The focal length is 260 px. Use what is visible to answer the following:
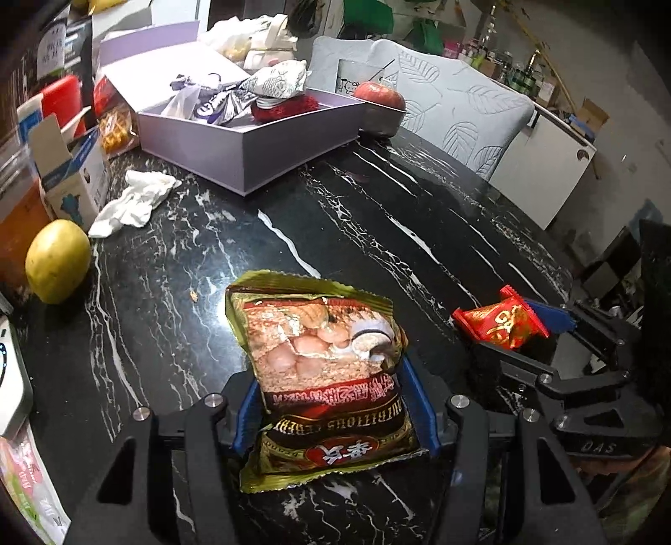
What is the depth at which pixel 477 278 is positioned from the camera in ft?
0.626

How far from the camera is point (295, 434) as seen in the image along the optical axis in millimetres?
76

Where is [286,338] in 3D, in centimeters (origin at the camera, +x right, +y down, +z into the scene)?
(-1.6, 1.8, 8.2)

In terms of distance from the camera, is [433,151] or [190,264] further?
[433,151]

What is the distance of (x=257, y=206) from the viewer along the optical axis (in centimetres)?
19.7

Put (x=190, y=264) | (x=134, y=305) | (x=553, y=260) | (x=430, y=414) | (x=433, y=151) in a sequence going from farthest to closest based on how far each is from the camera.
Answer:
(x=433, y=151) > (x=553, y=260) > (x=190, y=264) > (x=134, y=305) > (x=430, y=414)

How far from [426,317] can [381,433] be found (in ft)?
0.305

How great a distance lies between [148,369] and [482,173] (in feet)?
2.080

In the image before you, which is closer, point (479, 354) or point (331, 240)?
point (479, 354)

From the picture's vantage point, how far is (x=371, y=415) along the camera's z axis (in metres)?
0.078

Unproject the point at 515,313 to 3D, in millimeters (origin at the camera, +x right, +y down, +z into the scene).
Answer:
(111, 18, 129)

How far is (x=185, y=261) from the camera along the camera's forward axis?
0.499 feet

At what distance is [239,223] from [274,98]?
0.224 m

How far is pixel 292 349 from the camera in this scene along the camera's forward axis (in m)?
0.080

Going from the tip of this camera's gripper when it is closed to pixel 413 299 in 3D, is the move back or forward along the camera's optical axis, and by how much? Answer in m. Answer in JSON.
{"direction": "forward", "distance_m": 0.035}

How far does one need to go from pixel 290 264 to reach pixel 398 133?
36.5 cm

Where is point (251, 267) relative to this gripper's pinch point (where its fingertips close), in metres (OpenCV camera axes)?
(-0.052, -0.045, 0.028)

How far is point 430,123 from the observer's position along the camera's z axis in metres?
0.494

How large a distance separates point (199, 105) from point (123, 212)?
19.9 cm

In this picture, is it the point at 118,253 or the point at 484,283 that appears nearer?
the point at 118,253

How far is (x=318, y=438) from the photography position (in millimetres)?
77

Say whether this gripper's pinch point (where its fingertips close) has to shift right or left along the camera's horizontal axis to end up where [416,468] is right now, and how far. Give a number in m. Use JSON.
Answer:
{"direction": "right", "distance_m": 0.041}

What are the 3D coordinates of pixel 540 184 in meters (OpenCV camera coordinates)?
(1.237, -0.596, 1.087)

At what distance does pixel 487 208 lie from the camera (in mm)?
279

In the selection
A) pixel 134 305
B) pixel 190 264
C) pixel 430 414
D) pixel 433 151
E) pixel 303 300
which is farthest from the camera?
pixel 433 151

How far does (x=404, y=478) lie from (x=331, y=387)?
0.248 feet

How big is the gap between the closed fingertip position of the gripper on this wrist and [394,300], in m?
0.056
